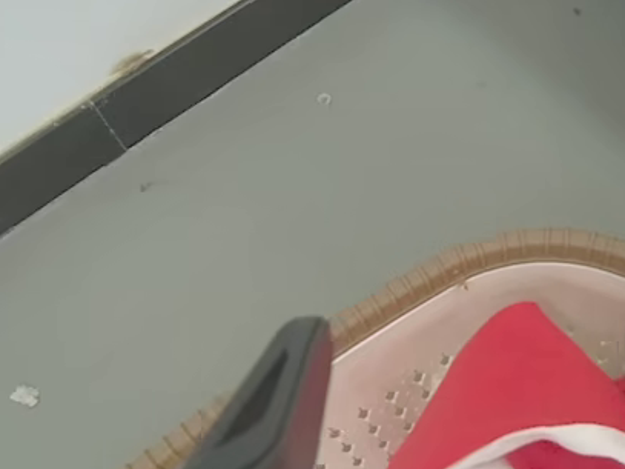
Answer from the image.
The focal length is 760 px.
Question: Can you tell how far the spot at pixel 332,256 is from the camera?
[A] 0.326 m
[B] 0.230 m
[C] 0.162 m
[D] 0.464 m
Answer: [D]

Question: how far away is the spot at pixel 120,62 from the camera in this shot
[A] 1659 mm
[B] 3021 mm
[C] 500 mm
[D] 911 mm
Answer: [C]

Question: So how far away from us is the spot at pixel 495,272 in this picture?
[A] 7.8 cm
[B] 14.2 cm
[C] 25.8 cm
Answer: [C]

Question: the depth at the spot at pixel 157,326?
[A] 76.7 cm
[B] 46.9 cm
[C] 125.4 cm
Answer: [B]

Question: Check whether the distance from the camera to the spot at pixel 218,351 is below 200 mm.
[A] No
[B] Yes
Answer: [A]

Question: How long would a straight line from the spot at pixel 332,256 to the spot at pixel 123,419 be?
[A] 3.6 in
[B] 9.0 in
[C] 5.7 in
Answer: [C]

